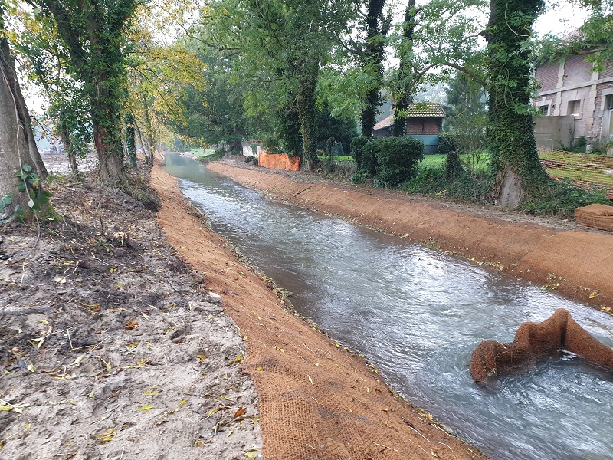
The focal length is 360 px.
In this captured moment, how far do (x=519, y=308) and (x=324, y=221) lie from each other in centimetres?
945

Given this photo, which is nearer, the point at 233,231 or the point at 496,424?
the point at 496,424

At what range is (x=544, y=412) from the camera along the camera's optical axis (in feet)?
14.9

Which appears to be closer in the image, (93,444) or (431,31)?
(93,444)

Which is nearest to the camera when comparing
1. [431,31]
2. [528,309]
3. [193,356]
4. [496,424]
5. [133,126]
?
[193,356]

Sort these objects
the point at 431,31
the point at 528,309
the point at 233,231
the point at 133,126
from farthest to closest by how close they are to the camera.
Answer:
the point at 133,126 → the point at 233,231 → the point at 431,31 → the point at 528,309

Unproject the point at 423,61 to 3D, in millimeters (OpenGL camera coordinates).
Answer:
(3842, 5530, -11883)

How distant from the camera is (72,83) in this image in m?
9.78

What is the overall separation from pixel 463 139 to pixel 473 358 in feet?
31.7

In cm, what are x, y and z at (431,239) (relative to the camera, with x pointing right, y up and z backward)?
(409, -31, -1188)

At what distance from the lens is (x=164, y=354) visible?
11.8 feet

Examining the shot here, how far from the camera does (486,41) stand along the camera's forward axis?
1216cm

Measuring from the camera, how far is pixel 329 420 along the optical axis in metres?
3.11

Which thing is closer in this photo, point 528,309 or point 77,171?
point 528,309

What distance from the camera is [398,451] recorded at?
9.92ft

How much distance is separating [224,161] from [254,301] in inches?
1585

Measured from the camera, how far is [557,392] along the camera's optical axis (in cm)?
486

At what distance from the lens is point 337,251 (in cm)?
1155

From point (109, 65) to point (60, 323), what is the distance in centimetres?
941

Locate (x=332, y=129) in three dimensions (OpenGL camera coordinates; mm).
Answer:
(2048, 8037, -28828)

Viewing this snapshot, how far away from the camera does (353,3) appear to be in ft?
55.1

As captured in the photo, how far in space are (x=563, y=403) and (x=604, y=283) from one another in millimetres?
4155

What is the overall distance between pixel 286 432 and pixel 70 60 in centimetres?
1054
